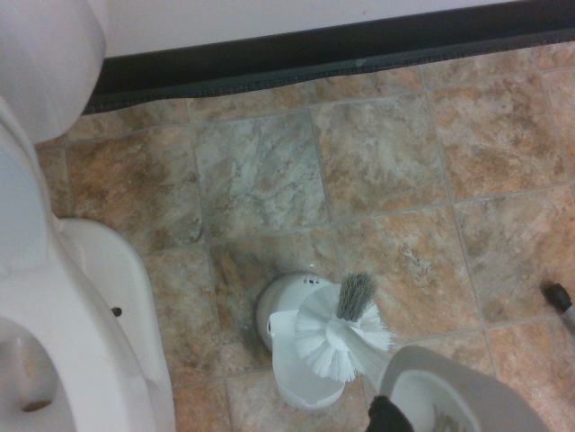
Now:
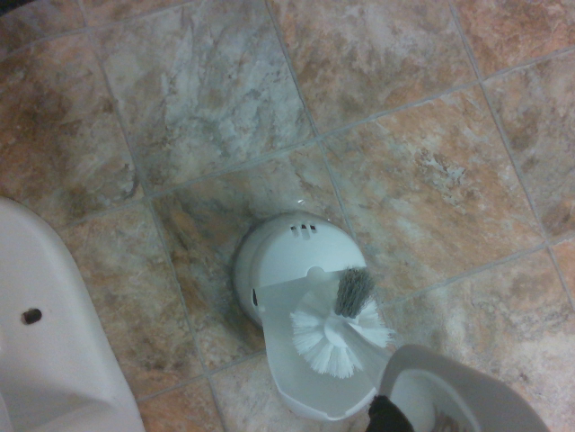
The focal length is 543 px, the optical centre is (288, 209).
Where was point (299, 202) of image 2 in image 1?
[311, 265]
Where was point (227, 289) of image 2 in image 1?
[250, 318]
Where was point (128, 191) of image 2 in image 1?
[194, 237]
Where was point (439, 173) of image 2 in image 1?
[413, 262]
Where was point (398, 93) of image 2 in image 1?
[393, 202]
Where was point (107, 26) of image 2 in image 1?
[202, 125]
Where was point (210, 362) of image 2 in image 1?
[229, 368]
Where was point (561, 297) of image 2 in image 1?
[489, 368]
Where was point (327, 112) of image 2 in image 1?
[341, 206]
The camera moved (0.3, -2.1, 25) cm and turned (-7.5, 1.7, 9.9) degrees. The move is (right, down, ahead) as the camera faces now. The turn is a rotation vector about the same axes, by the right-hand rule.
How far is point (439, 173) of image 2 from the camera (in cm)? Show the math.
Match in image 1: (413, 262)
Lens distortion: small
Without the rotation = (413, 262) rotated by (7.5, -1.7, -9.9) degrees = (397, 170)
Shift in x = 397 - 439 = -42 px
Pixels from centre = 397 - 288 = 109 px
Depth = (focal length * move right - pixels from centre * move ahead) / shift = (543 * 0.3 - 109 * 25) / (-42) = (162.9 - 2725) / (-42) = -2562.1 / (-42) = 61.0 cm
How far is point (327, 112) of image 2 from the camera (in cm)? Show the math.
Match in image 1: (341, 206)
Lens distortion: small
Without the rotation = (341, 206) rotated by (7.5, -1.7, -9.9) degrees = (318, 127)
Shift in y = 127 - 112 = 15 px
Pixels from centre = 127 - 209 = -82 px
Depth = (focal length * move down - pixels from centre * move ahead) / shift = (543 * (-2.1) - (-82) * 25) / 15 = (-1140.3 - (-2050)) / 15 = 909.7 / 15 = 60.6 cm
